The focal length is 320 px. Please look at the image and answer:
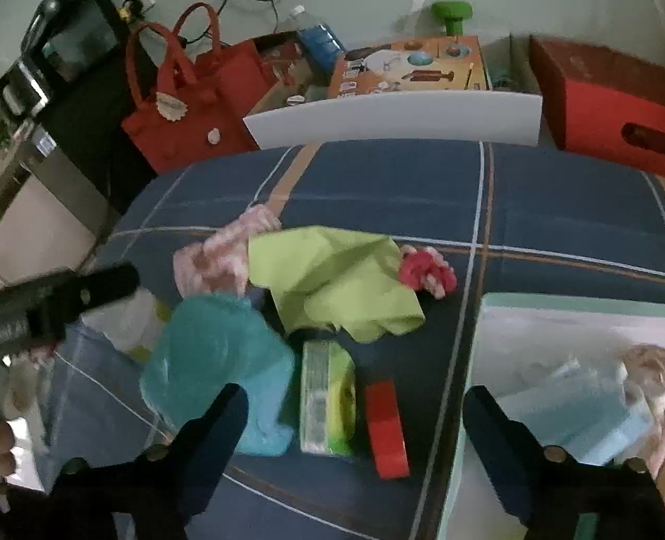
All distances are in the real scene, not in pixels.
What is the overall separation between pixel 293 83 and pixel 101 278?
1.756 feet

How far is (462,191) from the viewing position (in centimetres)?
27.0

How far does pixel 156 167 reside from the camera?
0.590m

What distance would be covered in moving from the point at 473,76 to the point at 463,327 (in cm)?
35.2

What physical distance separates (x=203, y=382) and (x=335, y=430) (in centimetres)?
7.4

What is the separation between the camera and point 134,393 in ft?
0.869

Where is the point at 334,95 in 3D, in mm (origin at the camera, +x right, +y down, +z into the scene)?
(-1, -266, 438)

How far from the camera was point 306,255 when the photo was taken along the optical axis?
24.4 centimetres

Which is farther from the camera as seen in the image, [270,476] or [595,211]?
[595,211]

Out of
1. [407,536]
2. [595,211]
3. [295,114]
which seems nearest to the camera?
[407,536]

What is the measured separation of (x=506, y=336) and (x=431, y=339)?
5.1 cm

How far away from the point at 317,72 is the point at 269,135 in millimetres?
257

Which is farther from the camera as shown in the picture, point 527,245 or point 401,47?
point 401,47

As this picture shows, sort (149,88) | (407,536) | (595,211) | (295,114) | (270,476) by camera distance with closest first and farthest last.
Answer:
(407,536) → (270,476) → (595,211) → (295,114) → (149,88)

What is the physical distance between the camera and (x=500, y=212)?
0.244 meters

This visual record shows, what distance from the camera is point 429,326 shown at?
211 mm

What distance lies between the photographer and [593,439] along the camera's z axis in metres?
0.091

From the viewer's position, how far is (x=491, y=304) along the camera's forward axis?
0.176 m

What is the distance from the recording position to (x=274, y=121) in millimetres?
429

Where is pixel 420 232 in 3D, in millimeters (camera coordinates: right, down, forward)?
(73, -31, 258)

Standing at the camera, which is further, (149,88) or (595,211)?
(149,88)

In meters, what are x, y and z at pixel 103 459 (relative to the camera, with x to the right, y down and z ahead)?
(-0.251, 0.192, 0.232)

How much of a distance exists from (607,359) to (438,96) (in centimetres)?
31.9
